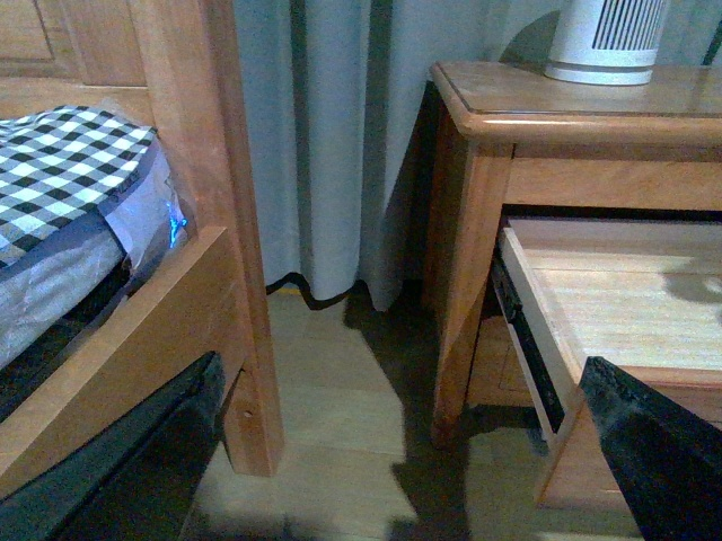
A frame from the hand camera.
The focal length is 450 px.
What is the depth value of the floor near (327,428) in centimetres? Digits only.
70.1
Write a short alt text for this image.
A wooden bed frame and a wooden cabinet with its drawer pulled out, in front of a blue-grey curtain.
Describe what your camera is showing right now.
Your dark gripper fingers reach in from the lower corners, with a wooden bed frame and checkered fabric on the left, a wooden cabinet with an open drawer on the right, and a blue-grey curtain behind them.
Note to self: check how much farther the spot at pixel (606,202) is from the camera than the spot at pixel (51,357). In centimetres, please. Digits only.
18.4
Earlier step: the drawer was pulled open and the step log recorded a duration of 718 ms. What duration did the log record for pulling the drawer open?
The log recorded a duration of 718 ms.
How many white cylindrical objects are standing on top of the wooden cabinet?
There is one white cylindrical object on top of the cabinet.
